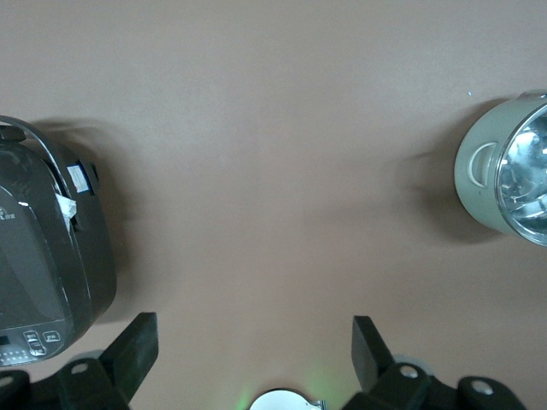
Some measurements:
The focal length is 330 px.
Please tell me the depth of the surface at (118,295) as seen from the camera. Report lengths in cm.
68.3 cm.

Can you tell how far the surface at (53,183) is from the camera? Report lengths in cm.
50.1 cm.

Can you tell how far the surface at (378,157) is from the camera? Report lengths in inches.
24.8 in.

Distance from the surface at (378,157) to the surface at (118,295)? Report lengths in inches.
23.3 in.

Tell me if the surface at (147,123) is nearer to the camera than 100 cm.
Yes.

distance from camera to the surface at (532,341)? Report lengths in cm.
71.9 cm.

